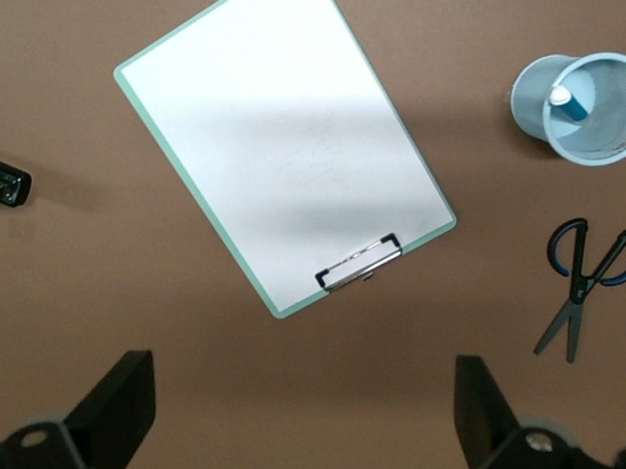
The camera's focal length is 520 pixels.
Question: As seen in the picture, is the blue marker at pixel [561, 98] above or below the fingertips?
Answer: above

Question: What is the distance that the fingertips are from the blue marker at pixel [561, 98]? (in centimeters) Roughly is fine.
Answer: 31cm

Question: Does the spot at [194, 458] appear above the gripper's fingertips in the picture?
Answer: no

